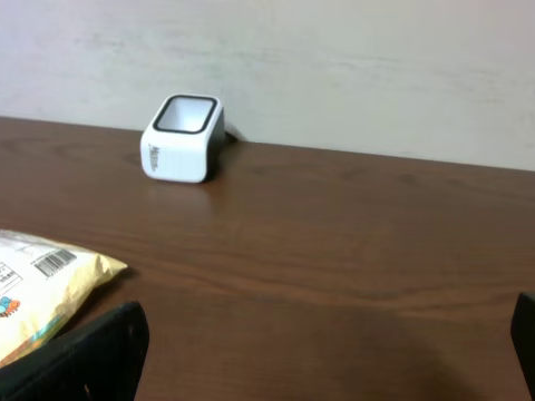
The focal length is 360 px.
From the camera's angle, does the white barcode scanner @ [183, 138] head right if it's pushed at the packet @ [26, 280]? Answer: No.
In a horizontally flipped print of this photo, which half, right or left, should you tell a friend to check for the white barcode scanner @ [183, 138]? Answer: Right.
